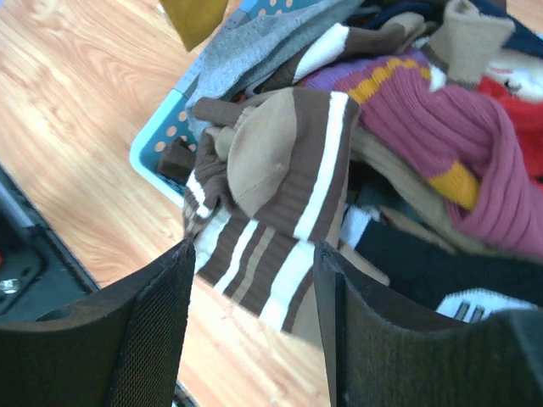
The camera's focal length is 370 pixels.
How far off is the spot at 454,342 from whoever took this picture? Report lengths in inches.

about 1.7 in

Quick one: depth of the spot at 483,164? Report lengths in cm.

about 17.2 cm

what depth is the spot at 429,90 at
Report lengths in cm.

about 17.5 cm

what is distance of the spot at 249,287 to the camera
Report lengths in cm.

about 22.0 cm

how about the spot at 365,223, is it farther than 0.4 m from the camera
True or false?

false

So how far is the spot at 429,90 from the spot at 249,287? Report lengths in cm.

about 14.5 cm

